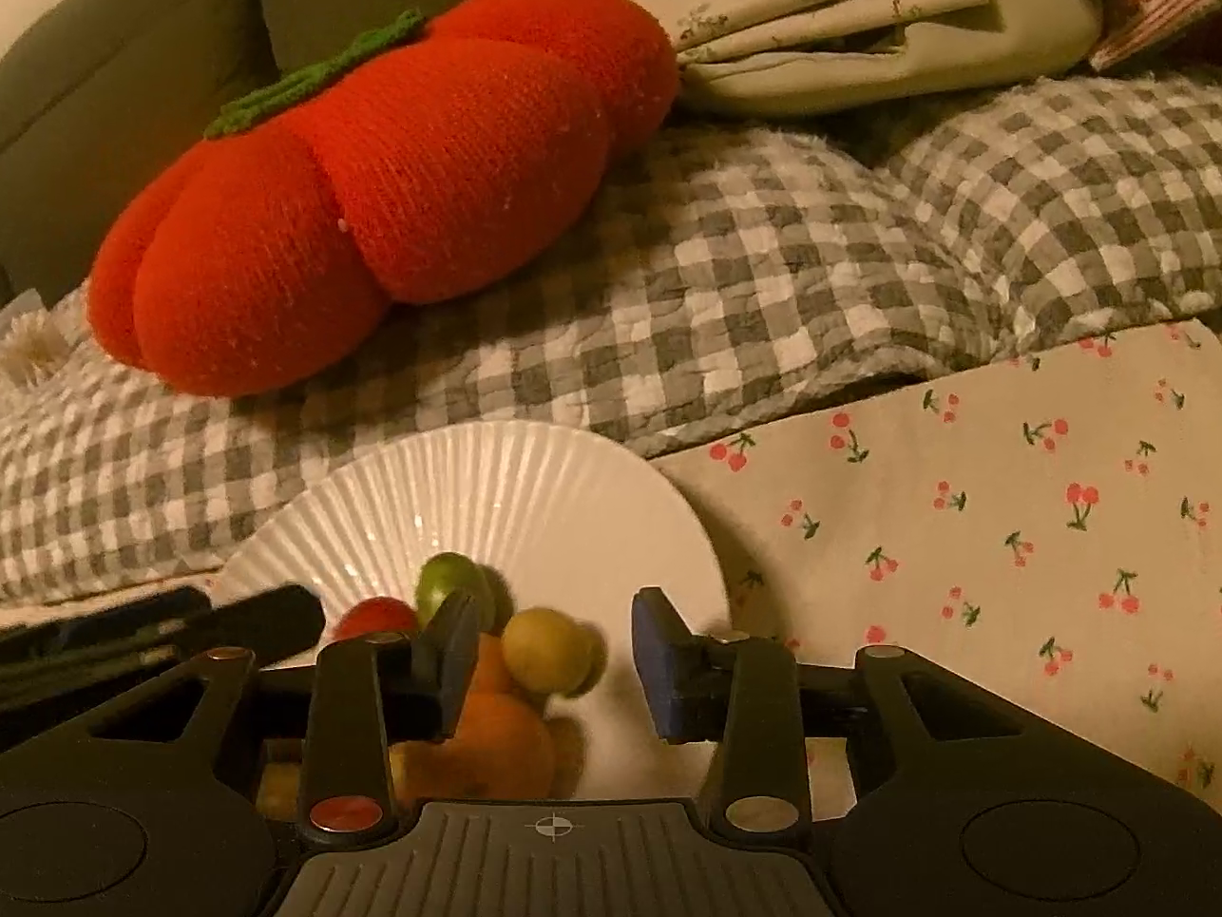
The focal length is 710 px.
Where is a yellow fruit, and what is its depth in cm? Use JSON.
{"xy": [551, 650], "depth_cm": 20.2}
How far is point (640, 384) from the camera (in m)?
0.275
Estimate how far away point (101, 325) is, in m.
0.326
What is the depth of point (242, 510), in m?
0.319
